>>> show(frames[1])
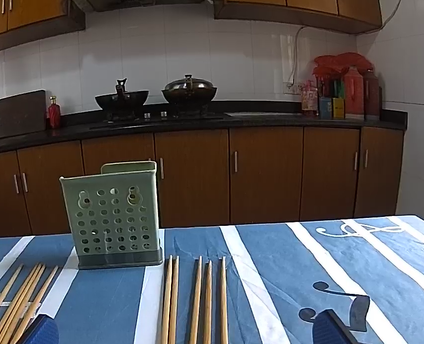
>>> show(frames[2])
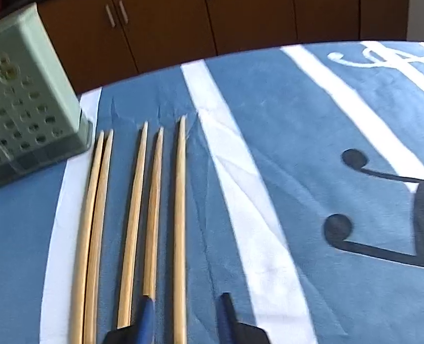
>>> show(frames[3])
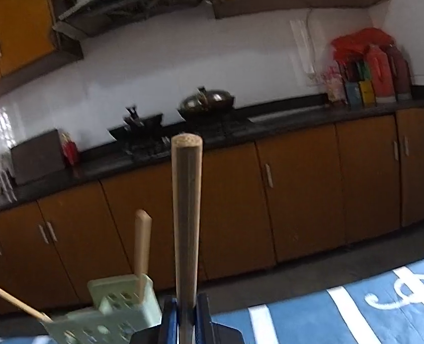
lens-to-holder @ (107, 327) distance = 0.3 metres
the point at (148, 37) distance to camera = 1.9 metres
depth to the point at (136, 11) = 1.6 metres
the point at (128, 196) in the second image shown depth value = 0.2 metres
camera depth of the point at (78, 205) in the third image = 1.5 metres
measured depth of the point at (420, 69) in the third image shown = 1.6 metres
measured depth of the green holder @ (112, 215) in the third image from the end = 0.4 metres
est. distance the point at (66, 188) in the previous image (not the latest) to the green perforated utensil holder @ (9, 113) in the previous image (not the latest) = 0.1 metres
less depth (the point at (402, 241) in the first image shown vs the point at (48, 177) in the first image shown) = The point at (402, 241) in the first image shown
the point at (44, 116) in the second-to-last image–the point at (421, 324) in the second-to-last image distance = 0.3 metres
